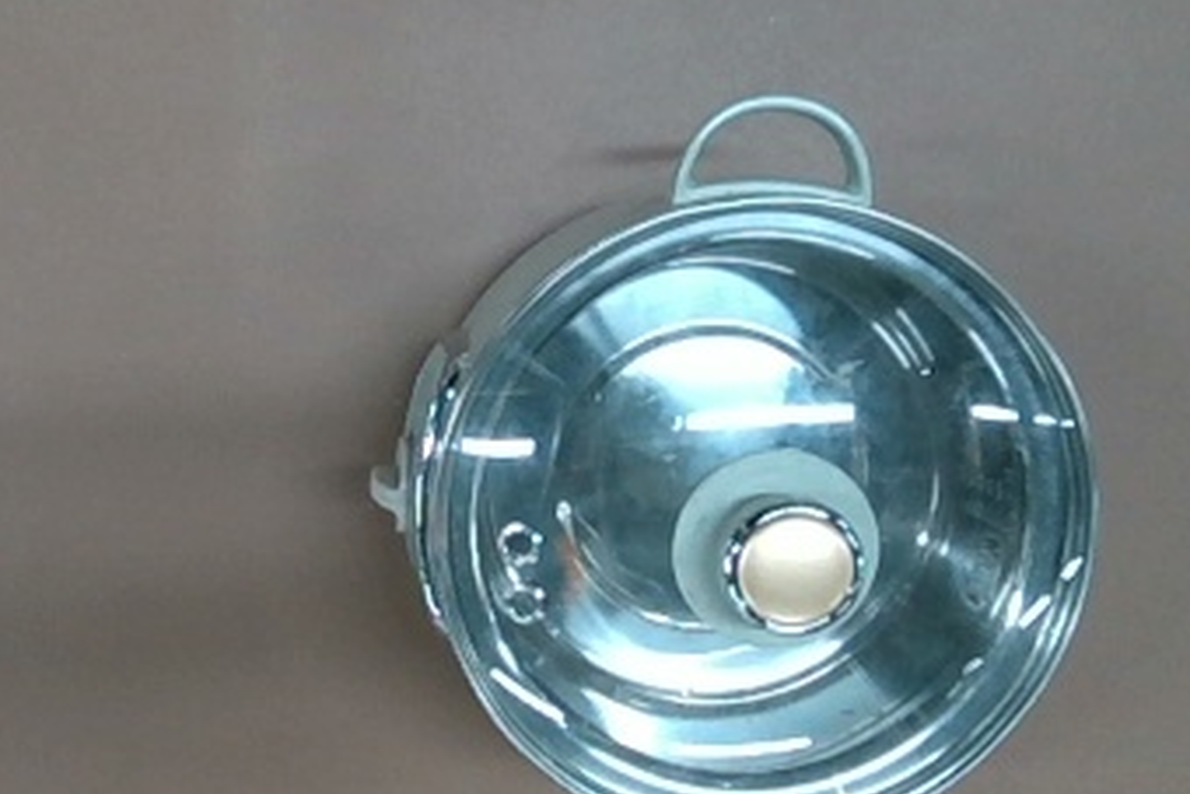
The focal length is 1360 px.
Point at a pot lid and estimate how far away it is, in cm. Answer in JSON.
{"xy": [761, 498], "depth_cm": 44.4}
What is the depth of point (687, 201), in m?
0.489
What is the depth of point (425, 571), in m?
0.513
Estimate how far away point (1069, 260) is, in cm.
60.1
